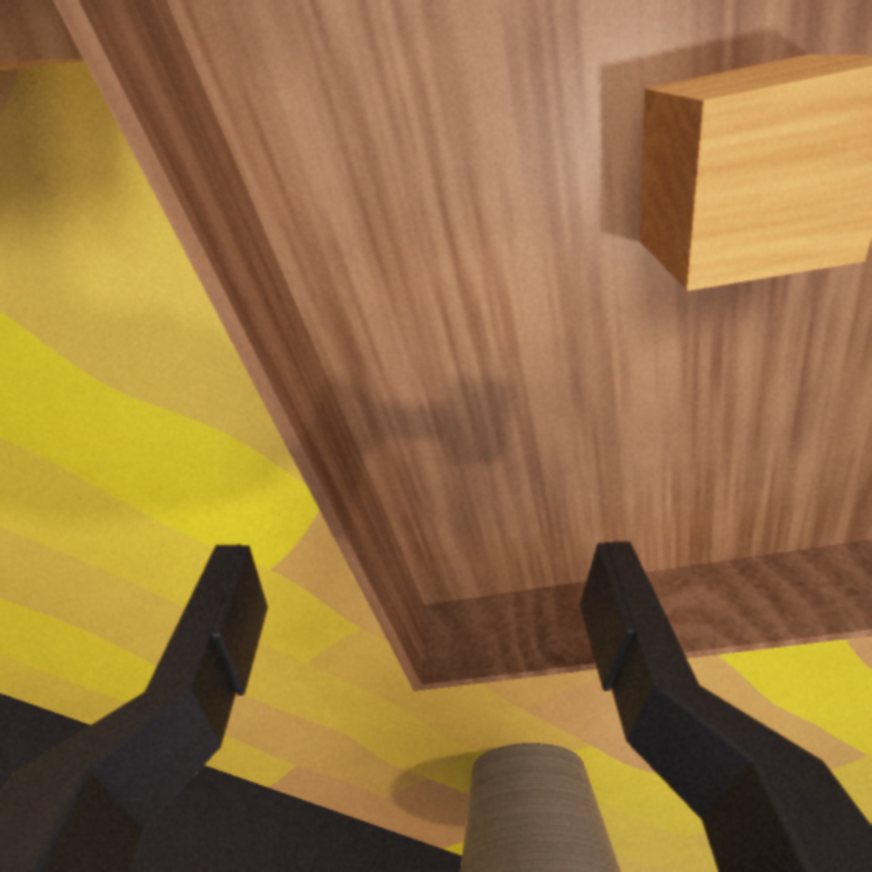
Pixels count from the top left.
Q1. How much more must the gripper move forward for its fingers to be level with the cup? Write numbers in words.
A1. two centimetres

Q2. How far sideways must you move the gripper to be aligned with the cup? Write numbers in words.
A2. right five centimetres

Q3. Euclidean distance, fingertips → the cube near (759, 170)? Write numbers in words.
A3. ten centimetres

